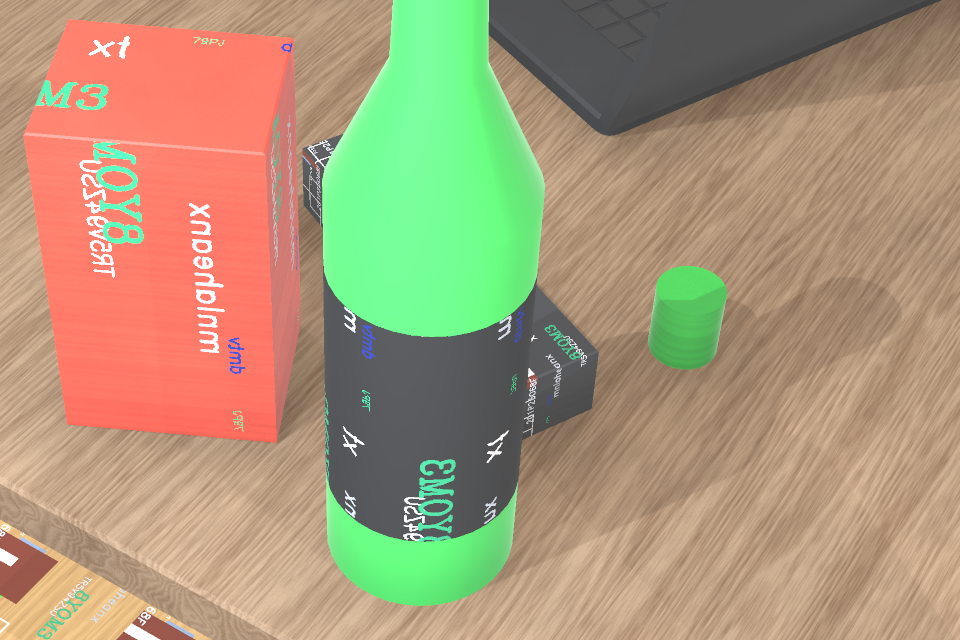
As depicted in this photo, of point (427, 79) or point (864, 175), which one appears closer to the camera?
point (427, 79)

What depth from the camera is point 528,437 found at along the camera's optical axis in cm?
82.9

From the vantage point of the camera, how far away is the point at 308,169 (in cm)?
90.6

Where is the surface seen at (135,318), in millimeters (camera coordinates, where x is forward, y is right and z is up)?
(773, -138, 1)

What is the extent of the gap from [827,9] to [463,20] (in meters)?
0.44

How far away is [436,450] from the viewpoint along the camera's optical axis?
0.70 metres

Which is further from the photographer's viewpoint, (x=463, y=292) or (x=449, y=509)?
(x=449, y=509)

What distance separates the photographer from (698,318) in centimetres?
84.0

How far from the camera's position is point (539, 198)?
65.2 centimetres

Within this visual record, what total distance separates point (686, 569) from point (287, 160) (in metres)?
0.23

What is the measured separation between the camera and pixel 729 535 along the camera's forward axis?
31.31 inches

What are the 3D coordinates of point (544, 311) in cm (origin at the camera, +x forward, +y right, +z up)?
(83.2, 2.8, 0.4)

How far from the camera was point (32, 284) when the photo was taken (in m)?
0.88

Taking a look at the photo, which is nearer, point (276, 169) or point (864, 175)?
point (276, 169)

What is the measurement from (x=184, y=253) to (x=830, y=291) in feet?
1.05

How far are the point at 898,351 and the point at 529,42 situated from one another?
0.870ft

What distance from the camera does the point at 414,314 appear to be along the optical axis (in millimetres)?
650
